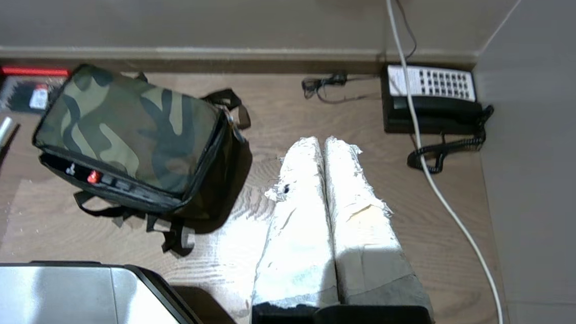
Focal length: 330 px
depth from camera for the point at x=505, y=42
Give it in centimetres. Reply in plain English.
65.1 cm.
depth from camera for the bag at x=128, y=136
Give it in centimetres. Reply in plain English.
58.2 cm.
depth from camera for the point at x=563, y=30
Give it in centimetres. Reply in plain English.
50.4 cm.
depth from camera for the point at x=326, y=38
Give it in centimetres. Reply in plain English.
72.4 cm.
